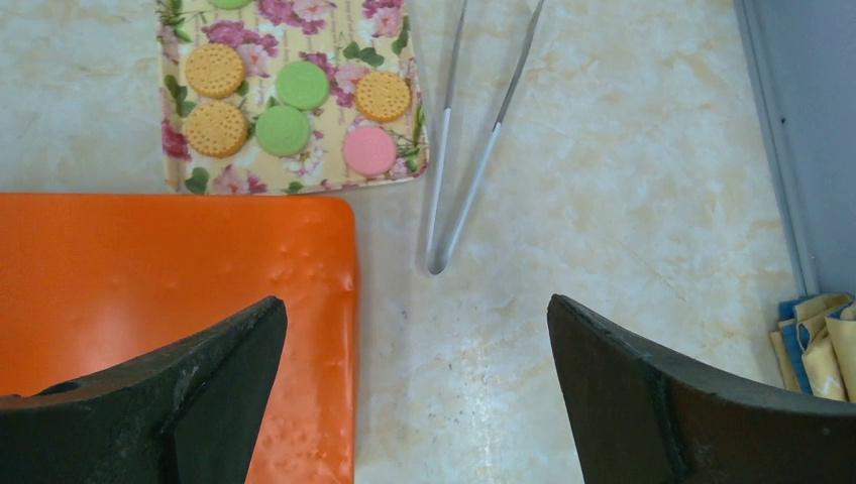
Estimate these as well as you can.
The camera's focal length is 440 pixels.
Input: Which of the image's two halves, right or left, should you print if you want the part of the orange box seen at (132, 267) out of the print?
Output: right
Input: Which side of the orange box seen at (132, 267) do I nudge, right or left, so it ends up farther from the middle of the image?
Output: right
